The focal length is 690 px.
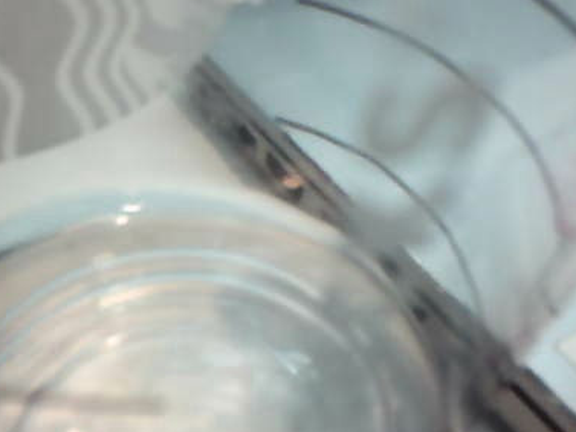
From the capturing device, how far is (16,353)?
5.09 inches

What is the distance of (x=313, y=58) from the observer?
189mm

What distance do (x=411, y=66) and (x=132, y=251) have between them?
3.63 inches

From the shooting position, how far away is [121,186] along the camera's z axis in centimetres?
17.0

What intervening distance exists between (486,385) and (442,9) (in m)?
0.131

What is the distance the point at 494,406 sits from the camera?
0.409 ft

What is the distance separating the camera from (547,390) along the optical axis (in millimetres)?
116

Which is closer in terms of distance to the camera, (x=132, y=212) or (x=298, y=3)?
(x=132, y=212)

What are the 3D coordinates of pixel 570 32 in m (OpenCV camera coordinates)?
(0.084, -0.055, 0.214)

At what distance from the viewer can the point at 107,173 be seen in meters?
0.174

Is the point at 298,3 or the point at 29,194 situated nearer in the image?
the point at 29,194

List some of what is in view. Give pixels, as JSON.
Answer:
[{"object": "cup", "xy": [148, 310]}]

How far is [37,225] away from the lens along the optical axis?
0.515ft

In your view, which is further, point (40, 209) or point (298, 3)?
point (298, 3)

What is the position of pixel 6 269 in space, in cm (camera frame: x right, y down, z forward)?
(-6.0, 1.2, 14.6)

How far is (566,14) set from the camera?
223 mm

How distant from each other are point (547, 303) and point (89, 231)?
3.83 inches

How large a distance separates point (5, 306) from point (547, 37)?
0.167 metres
